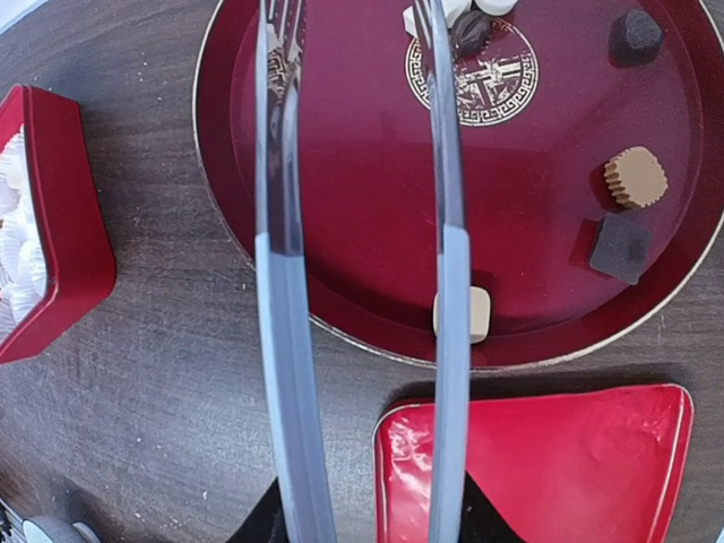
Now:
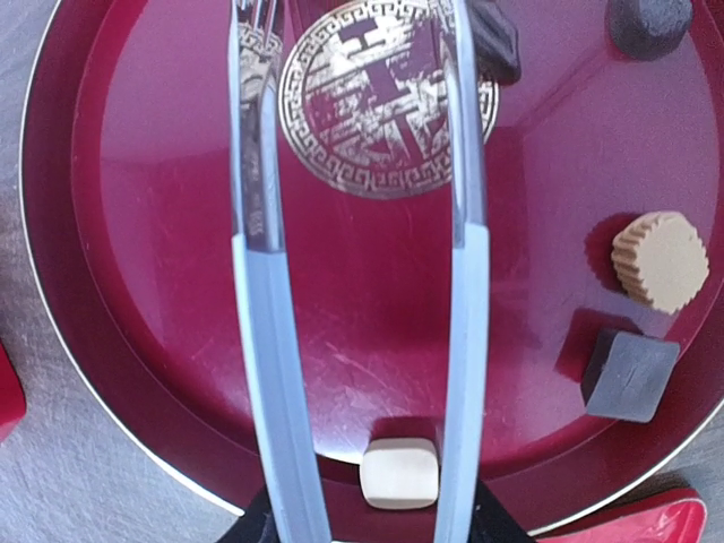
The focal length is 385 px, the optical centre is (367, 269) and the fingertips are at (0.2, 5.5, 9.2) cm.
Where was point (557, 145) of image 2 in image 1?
[572, 110]
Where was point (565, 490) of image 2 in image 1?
[578, 334]
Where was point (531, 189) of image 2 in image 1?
[554, 131]
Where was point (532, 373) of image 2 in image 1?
[555, 248]
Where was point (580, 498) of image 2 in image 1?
[589, 339]
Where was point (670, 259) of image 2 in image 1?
[639, 173]
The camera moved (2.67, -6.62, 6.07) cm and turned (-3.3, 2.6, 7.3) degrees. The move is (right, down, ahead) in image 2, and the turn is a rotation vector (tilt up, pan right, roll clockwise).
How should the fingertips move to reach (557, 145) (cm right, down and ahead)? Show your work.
In image 1: (572, 110)
Lens distortion: too large to triangulate
Depth ≈ 10.6 cm
Right of the camera ≈ 5.9 cm
Down from the camera ≈ -3.9 cm
From the fingertips = (right, down, depth) - fingertips = (5.9, -3.9, 10.6) - (0.2, 5.5, 9.2) = (5.7, -9.4, 1.4) cm
If I closed now, would that point be between the fingertips? no
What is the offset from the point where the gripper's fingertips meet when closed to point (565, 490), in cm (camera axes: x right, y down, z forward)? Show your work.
In image 1: (578, 334)
Lens distortion: too large to triangulate
Depth ≈ 10.4 cm
Right of the camera ≈ 6.7 cm
Down from the camera ≈ 7.5 cm
From the fingertips = (right, down, depth) - fingertips = (6.7, 7.5, 10.4) - (0.2, 5.5, 9.2) = (6.5, 2.0, 1.2) cm
If I closed now, would that point be between the fingertips? no
